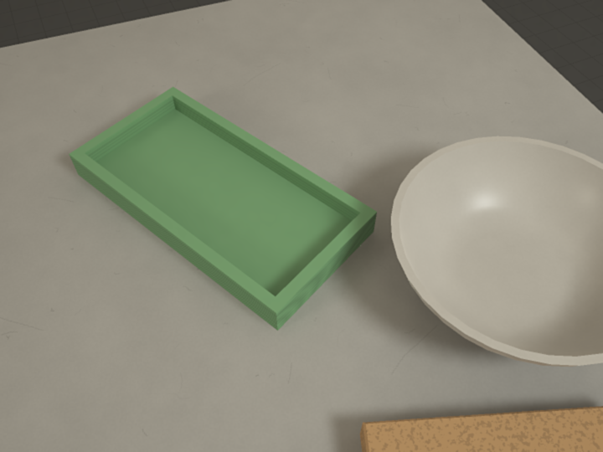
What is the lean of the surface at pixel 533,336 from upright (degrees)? ~61°
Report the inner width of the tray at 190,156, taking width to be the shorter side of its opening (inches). ~2.1 inches
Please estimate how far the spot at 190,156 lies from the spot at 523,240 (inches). ~6.0 inches
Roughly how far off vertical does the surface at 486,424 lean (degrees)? ~90°
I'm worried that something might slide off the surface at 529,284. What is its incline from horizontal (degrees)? ~0°
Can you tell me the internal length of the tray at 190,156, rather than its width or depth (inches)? ~4.5 inches
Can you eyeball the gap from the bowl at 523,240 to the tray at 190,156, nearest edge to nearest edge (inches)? ~0.5 inches
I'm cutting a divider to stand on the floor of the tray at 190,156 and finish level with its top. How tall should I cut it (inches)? ~0.3 inches
